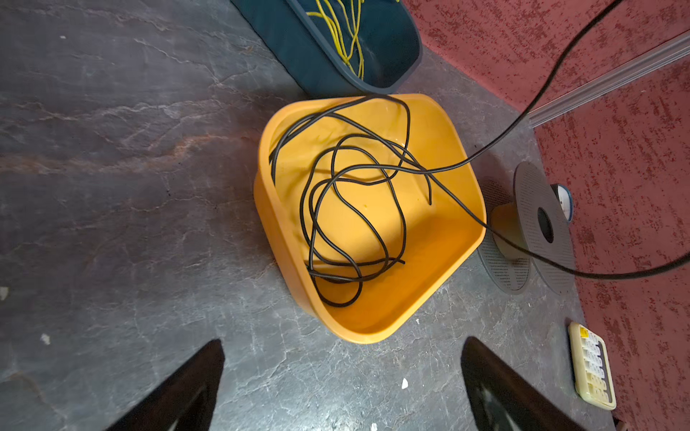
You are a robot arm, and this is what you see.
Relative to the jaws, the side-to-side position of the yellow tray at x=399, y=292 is 0.048 meters right.
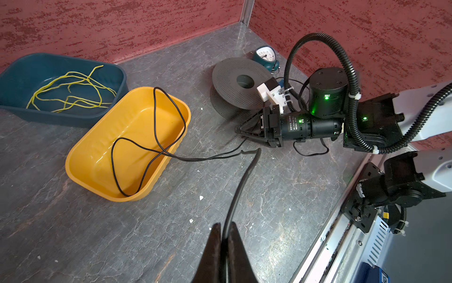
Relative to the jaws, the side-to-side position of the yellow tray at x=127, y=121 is 0.240 meters left.
